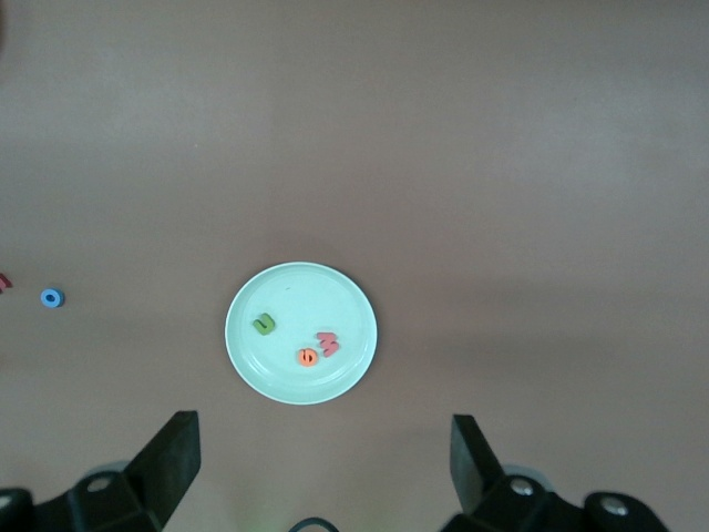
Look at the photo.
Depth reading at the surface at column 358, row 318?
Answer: About 57.4cm.
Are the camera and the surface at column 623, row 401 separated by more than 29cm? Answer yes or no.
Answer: Yes.
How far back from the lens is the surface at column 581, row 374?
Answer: About 61.0cm.
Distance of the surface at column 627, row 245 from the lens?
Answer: About 57.3cm.
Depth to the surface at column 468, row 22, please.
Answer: About 51.1cm.
